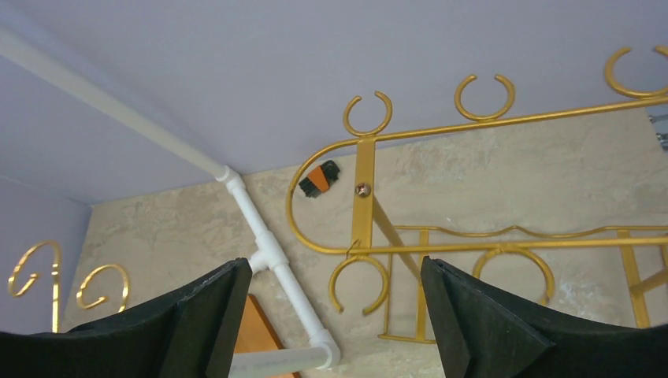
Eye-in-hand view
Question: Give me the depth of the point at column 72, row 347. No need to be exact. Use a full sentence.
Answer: The depth of the point at column 72, row 347 is 5 cm.

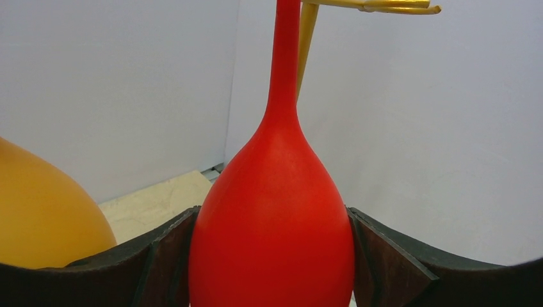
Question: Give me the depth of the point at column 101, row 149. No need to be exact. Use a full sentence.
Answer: The depth of the point at column 101, row 149 is 39 cm.

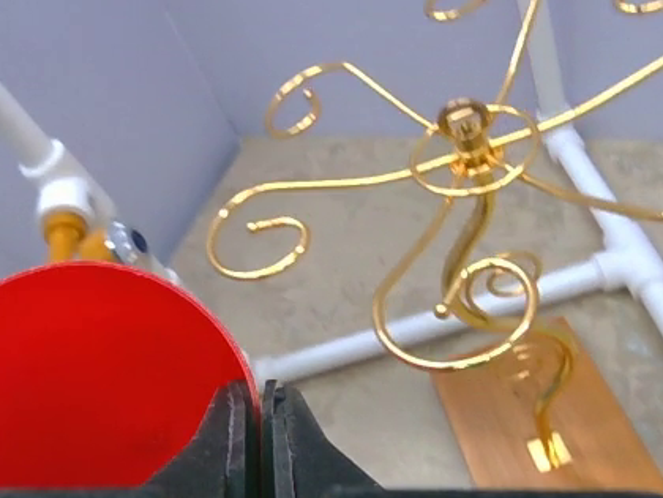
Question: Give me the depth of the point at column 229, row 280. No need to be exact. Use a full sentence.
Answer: The depth of the point at column 229, row 280 is 79 cm.

